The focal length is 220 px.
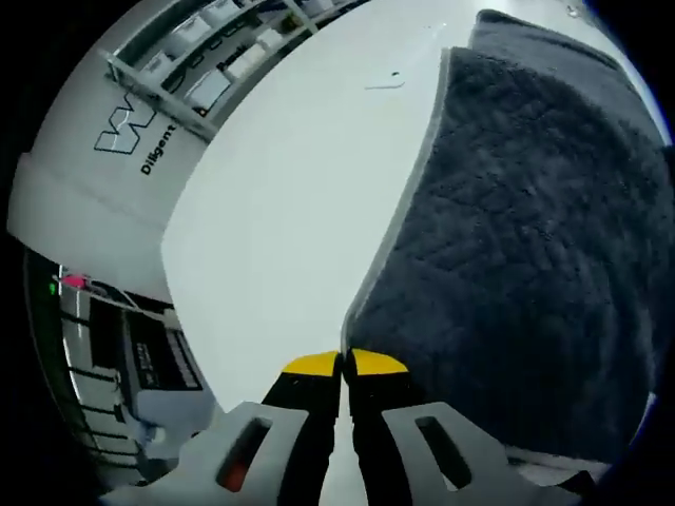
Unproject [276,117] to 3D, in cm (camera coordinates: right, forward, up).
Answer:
(-13.3, 38.7, 27.7)

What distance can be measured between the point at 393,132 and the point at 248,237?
229 millimetres

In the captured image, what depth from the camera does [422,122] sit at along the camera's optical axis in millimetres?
203

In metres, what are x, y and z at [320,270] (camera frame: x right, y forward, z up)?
(-0.020, 0.211, -0.017)

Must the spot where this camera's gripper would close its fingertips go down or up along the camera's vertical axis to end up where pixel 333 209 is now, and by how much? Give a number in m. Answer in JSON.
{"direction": "up", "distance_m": 0.094}

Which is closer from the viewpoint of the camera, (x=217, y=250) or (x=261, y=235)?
(x=261, y=235)

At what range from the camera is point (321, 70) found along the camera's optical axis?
1.283 feet

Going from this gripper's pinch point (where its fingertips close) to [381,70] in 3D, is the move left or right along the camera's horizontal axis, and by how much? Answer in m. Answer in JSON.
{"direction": "right", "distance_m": 0.069}

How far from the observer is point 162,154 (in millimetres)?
1526

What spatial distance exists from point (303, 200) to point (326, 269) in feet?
0.307

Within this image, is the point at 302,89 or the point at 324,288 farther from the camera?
the point at 302,89

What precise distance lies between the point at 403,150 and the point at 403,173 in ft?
0.102

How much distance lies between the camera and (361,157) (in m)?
0.230

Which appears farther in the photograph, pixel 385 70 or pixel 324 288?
pixel 385 70

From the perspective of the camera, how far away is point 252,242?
28.0 cm

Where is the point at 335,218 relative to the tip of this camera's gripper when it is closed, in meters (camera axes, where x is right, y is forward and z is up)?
(-0.003, 0.096, 0.084)

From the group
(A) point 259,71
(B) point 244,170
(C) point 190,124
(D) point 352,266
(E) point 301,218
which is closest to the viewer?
(D) point 352,266

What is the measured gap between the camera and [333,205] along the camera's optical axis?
0.744ft

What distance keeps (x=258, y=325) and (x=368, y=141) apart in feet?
0.795

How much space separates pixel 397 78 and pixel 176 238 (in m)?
0.628

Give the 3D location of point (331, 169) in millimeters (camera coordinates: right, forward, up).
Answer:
(-11, 246, 96)

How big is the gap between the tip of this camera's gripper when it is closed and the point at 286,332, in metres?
0.105

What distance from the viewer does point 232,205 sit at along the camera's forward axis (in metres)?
0.347

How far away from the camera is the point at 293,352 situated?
0.649ft

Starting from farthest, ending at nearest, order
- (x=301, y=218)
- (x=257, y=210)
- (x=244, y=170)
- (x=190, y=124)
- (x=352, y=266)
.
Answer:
1. (x=190, y=124)
2. (x=244, y=170)
3. (x=257, y=210)
4. (x=301, y=218)
5. (x=352, y=266)

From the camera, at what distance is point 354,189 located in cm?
21.9

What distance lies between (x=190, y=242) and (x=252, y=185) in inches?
8.94
